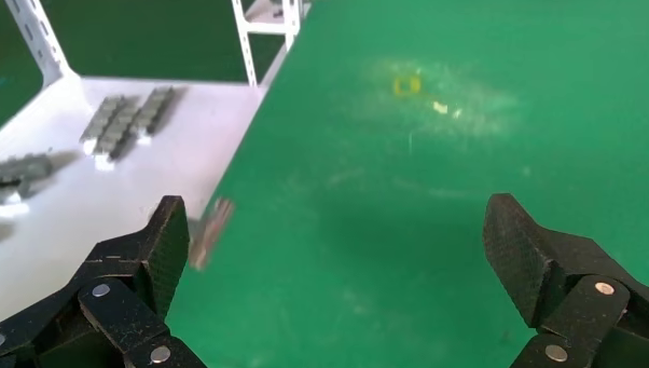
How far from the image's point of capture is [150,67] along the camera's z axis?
226.2 cm

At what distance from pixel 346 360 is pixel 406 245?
11.0 cm

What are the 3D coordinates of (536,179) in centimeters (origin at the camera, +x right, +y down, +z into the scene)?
(19.1, -0.4, 43.2)

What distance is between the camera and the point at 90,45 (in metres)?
2.461

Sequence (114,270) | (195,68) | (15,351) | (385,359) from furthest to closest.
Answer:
(195,68), (385,359), (114,270), (15,351)

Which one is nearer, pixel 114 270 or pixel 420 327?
pixel 114 270

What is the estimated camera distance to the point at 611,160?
1.462 ft

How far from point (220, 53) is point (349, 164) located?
2.028 metres

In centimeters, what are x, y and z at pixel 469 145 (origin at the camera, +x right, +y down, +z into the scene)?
(14.3, -3.8, 46.9)

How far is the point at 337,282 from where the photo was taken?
362 mm

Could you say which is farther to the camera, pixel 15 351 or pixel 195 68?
pixel 195 68

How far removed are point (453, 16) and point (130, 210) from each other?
0.509m

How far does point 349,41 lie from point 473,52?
0.159 meters

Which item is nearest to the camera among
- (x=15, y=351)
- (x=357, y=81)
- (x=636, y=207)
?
(x=15, y=351)

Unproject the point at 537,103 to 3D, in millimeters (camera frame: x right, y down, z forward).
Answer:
(229, -87, 513)

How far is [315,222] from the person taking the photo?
40.5cm

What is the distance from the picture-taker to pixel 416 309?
34.3cm

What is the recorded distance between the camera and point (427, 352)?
1.047 ft

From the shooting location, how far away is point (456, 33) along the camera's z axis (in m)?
0.629

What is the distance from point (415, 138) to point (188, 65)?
1996 millimetres

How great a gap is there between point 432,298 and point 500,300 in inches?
1.89

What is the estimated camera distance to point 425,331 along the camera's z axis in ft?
1.081

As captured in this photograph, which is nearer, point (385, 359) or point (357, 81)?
point (385, 359)
